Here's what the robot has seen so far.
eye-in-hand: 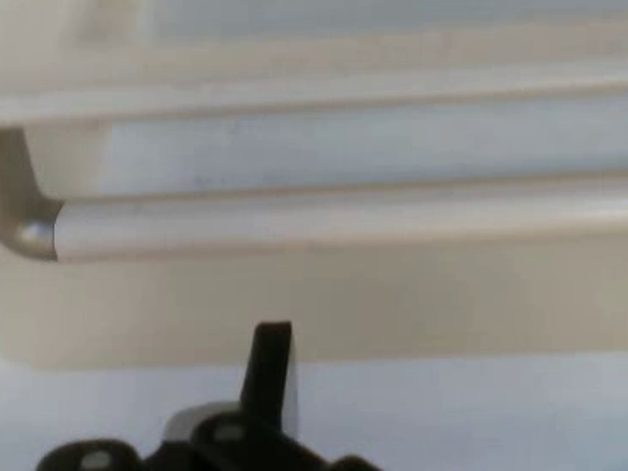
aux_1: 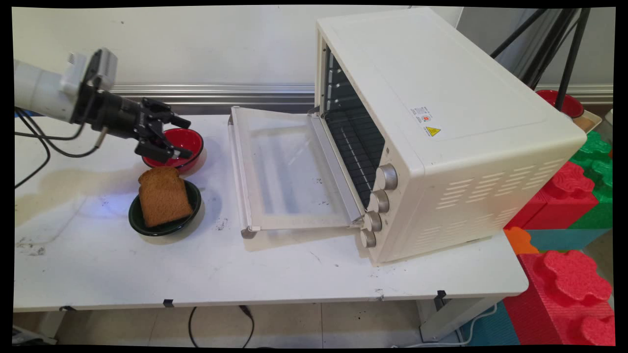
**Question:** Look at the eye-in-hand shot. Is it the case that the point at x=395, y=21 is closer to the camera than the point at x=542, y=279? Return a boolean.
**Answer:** false

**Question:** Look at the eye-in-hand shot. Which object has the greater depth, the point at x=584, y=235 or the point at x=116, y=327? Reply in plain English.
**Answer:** The point at x=116, y=327 is deeper.

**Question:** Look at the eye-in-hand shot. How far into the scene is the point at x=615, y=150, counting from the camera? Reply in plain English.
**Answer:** Approximately 39.5 cm.

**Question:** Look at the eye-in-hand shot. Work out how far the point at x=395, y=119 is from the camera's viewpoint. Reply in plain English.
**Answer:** Depth: 41.7 cm.

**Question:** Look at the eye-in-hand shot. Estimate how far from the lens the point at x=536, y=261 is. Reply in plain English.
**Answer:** The depth is 38.2 cm.

